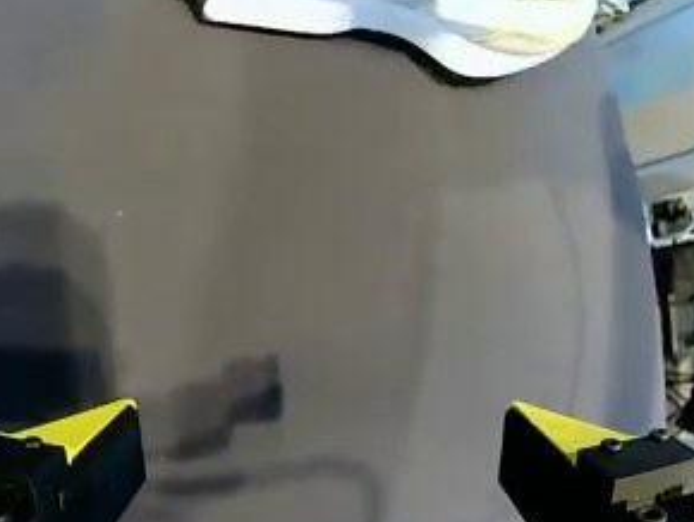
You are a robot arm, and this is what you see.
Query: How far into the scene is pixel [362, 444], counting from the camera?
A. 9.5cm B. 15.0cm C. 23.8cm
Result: C
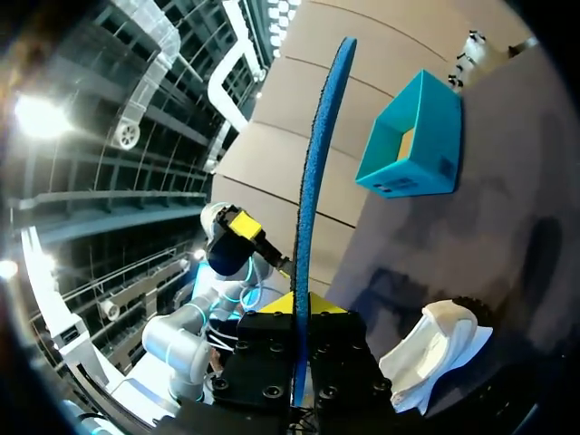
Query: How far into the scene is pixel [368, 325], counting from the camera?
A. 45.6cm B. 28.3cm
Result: A
